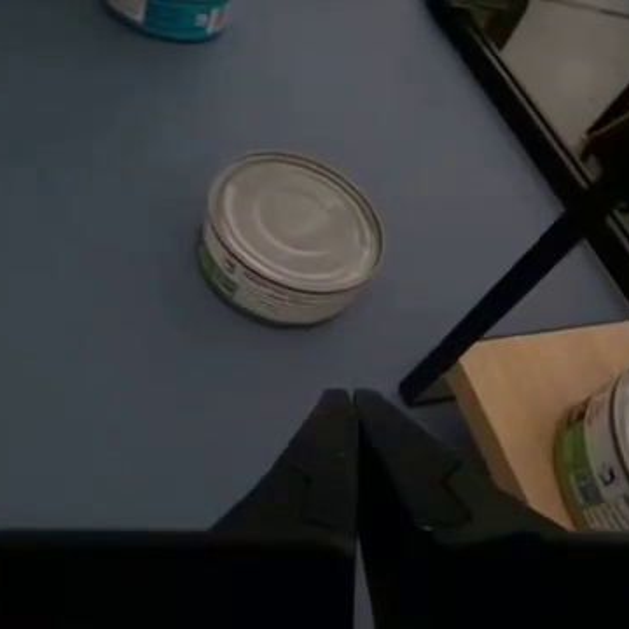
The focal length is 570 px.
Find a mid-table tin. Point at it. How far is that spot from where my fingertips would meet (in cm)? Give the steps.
Where the fingertips would meet: pixel (349, 416), depth ≈ 10.9 cm
Mid-table tin: pixel (292, 214), depth ≈ 26.5 cm
Ahead = object depth − fingertip depth = 26.5 − 10.9 = 15.6 cm
Right of the fingertips ≈ -1.1 cm
Down from the fingertips ≈ -6.7 cm
Total distance = √(ahead² + right² + down²) = √(15.6² + (-1.1)² + (-6.7)²) = 17.0 cm
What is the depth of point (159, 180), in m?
0.292
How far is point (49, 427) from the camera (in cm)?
20.6
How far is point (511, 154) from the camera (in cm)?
42.6
